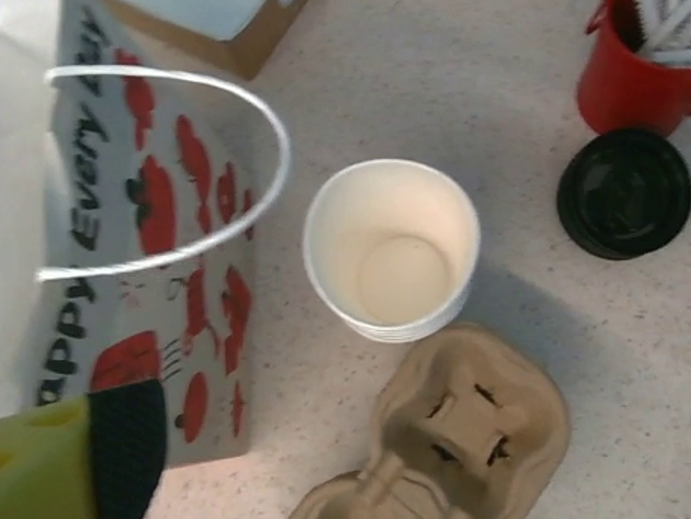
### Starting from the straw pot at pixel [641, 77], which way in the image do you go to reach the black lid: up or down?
down

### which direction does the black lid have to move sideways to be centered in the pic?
left

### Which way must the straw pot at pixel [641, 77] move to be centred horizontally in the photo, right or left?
left

